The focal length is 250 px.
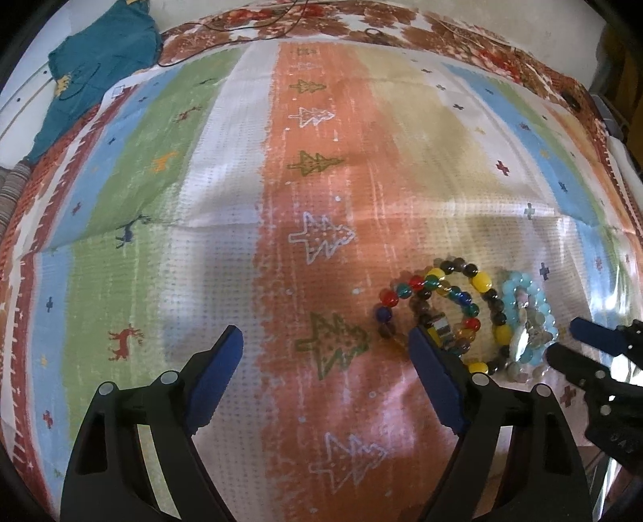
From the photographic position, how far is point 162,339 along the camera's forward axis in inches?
4.67

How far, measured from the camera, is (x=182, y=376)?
0.07 metres

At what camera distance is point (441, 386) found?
0.07 metres

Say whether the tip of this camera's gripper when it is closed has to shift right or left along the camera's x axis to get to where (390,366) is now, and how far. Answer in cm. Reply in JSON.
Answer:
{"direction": "right", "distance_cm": 3.6}

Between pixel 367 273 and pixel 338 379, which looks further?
pixel 367 273

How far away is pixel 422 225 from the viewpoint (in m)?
0.16

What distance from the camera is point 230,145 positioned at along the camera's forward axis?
0.601 ft

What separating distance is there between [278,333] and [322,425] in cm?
5.5

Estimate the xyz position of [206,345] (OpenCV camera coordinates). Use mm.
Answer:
(-66, 45, 120)

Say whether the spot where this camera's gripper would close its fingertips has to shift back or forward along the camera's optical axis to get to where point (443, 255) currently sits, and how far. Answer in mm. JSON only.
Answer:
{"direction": "forward", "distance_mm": 23}

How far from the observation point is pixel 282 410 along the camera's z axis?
109mm

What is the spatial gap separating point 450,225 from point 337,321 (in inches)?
4.20

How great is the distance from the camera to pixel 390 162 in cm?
18.2

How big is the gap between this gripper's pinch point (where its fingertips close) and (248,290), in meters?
0.05

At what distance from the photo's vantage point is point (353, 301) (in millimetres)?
140

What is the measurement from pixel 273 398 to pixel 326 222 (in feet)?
0.36

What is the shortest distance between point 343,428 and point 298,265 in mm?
96

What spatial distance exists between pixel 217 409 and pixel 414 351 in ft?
0.34

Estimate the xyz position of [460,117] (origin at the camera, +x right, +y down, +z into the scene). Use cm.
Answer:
(16.1, -17.5, 22.3)

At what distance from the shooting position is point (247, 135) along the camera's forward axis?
0.19 meters

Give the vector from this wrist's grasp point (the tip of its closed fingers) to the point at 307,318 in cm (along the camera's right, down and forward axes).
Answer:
(-1.0, -0.5, 0.3)

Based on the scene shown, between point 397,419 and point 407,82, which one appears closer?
point 397,419

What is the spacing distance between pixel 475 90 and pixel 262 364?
1.550 feet

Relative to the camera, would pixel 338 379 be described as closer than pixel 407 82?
Yes

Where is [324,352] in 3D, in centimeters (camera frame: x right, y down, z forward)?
(0.0, 4.7, 12.6)

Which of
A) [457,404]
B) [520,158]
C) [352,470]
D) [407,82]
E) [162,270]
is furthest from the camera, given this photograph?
[407,82]

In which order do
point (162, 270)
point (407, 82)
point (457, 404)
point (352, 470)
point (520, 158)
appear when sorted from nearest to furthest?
point (457, 404) → point (352, 470) → point (162, 270) → point (520, 158) → point (407, 82)
